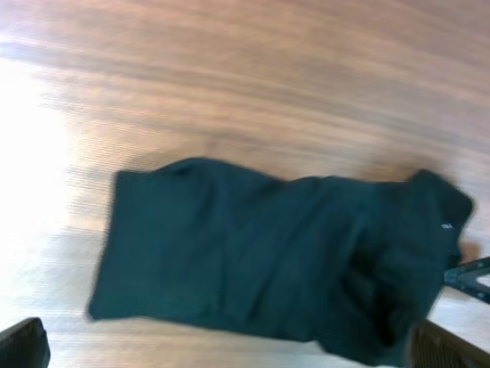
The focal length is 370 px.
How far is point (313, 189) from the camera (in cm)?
35.0
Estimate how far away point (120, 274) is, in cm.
31.1
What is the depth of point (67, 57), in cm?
31.1
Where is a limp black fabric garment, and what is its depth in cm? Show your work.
Position in the image: (305, 260)
Edge pixels: (112, 219), (442, 275)
Apparent size = √((442 - 112)² + (275 - 219)²) = 335 px
True size ≈ 30.2 cm
Distance from the camera = focal length · true size / apparent size = 370 · 30.2 / 335 = 33.4 cm
